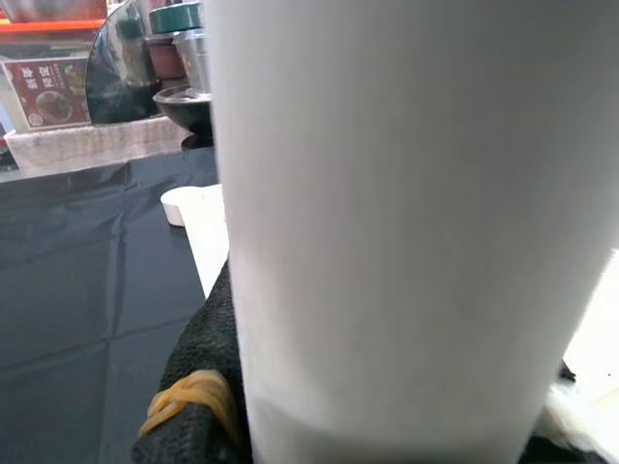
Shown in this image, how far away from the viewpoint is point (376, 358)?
0.05 m

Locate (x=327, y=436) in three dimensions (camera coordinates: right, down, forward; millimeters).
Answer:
(2, 32, 59)

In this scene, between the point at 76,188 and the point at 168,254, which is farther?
the point at 76,188

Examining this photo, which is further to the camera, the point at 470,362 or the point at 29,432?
the point at 29,432

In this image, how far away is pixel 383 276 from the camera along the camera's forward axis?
47 mm

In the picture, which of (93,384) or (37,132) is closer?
(93,384)

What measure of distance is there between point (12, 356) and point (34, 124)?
1054mm

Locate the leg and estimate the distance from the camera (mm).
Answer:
(406, 221), 44 mm

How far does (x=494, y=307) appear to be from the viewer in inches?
1.89

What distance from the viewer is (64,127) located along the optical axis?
116.1cm

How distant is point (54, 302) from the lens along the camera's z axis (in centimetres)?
40.1

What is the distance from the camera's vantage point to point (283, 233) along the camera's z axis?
0.05m

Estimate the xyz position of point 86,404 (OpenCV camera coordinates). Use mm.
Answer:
(-167, 132, 289)

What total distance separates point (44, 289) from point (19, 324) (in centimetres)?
5.6

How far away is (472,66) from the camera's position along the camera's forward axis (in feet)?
0.12

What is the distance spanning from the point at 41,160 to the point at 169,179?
71.8 centimetres

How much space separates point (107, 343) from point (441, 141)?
0.38 meters

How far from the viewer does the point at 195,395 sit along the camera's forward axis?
0.224ft
